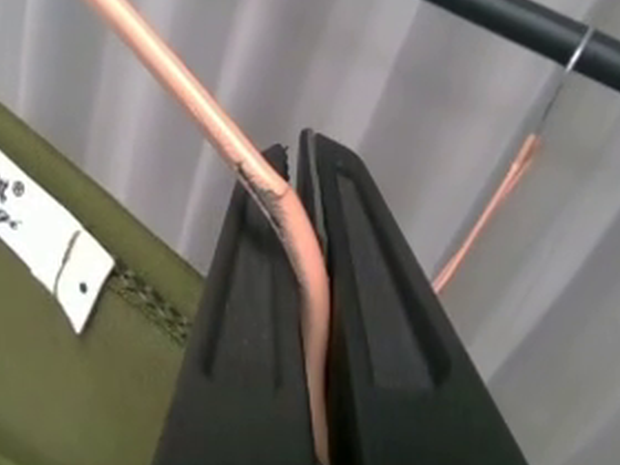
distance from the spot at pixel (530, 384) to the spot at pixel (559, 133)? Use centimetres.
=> about 47.9 cm
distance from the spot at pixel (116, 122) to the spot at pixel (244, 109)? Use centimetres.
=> about 30.8 cm
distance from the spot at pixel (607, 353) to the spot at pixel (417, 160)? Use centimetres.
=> about 44.3 cm
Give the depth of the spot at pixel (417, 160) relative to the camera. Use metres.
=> about 1.155 m
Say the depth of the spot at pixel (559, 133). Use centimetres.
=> about 104.8 cm
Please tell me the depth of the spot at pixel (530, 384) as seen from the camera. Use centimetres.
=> about 131.1 cm
